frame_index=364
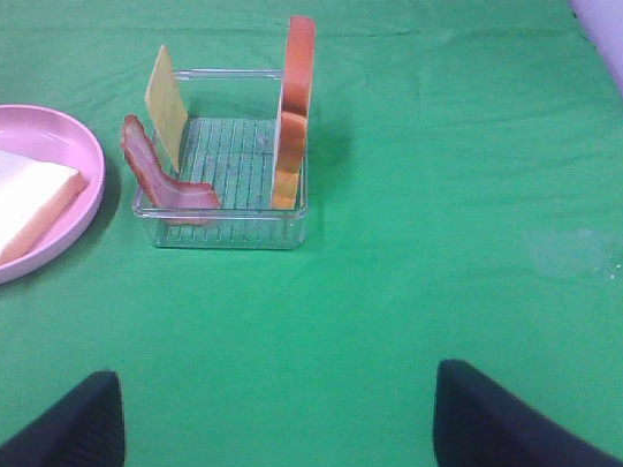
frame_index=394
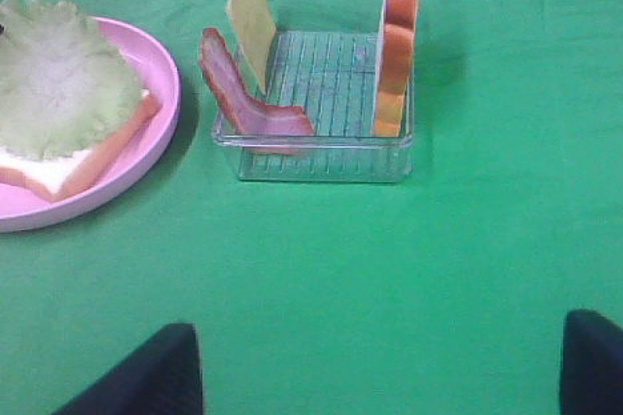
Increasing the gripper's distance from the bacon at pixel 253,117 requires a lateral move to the right.
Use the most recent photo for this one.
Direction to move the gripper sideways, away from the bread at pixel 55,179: right.
